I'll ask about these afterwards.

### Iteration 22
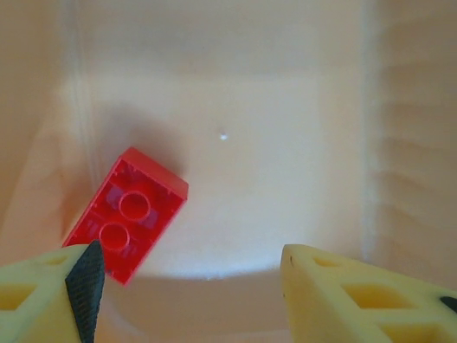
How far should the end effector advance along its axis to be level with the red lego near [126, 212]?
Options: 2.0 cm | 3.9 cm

3.9 cm


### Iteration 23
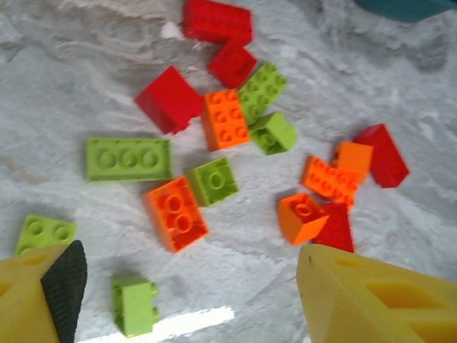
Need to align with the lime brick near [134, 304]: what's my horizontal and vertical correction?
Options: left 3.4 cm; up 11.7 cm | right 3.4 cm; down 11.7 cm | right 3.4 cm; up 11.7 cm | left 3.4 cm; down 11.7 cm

left 3.4 cm; down 11.7 cm


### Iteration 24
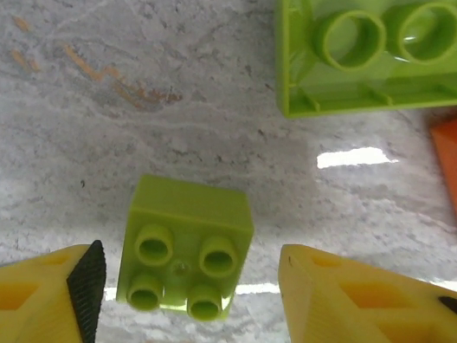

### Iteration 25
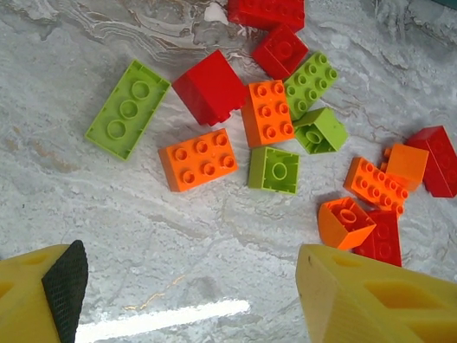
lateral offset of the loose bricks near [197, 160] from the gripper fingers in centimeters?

Right 0.6 cm


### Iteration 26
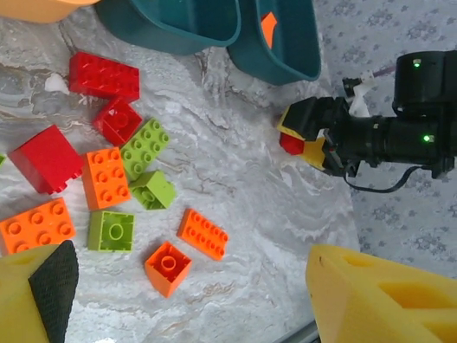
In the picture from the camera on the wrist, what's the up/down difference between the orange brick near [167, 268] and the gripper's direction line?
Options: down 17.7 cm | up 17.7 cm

down 17.7 cm

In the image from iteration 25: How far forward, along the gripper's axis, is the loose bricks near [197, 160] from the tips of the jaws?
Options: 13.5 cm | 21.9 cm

13.5 cm

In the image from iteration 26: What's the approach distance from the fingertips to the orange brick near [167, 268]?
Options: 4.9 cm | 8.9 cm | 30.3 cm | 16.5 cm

16.5 cm

